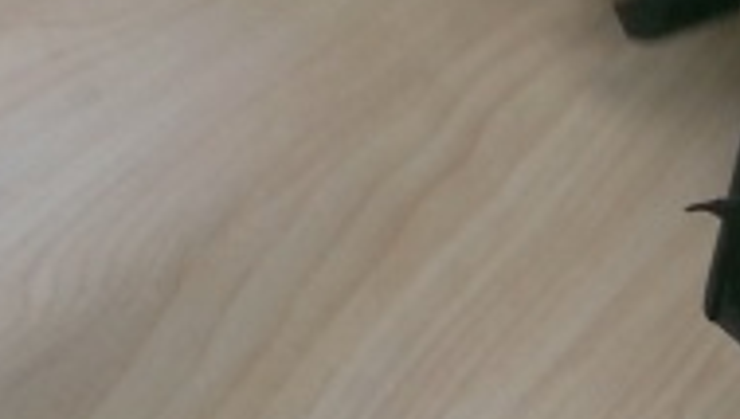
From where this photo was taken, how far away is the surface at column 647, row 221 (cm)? ~34.5 cm.
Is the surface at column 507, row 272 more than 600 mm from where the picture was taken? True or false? False.
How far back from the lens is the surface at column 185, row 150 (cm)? ~27.4 cm.
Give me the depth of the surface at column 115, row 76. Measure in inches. ~10.9 in.
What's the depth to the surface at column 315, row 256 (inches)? ~10.9 in.
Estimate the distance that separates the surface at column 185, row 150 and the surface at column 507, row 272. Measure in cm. ~11.8 cm.
